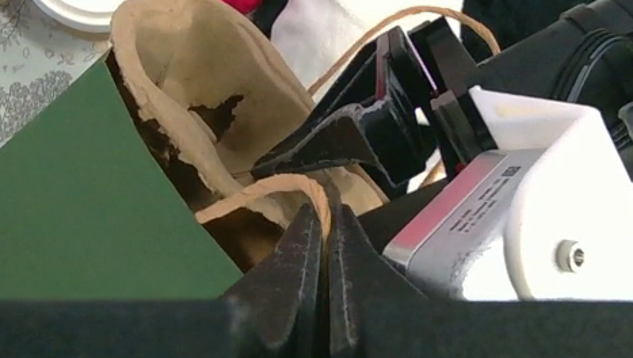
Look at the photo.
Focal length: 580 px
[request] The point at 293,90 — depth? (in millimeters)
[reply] 278 mm
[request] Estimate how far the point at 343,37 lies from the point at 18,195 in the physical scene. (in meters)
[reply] 0.250 m
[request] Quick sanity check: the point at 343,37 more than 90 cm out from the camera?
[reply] no
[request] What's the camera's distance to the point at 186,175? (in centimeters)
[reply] 21.4 cm
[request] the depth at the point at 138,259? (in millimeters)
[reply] 202 mm
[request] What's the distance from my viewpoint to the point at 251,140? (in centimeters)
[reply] 28.7 cm
